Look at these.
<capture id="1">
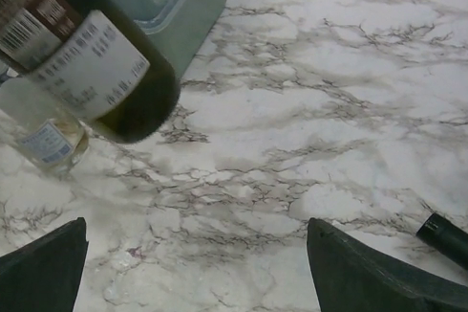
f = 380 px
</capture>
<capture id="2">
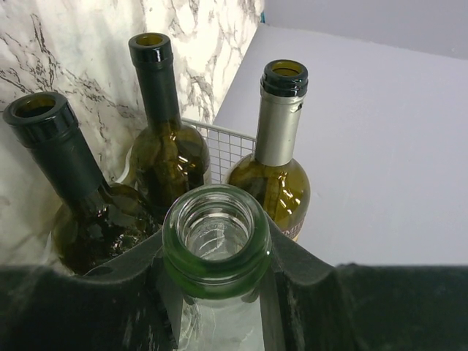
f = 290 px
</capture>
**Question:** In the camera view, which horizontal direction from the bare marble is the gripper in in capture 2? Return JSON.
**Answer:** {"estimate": "right"}

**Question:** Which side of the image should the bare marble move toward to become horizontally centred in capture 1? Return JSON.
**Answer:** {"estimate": "left"}

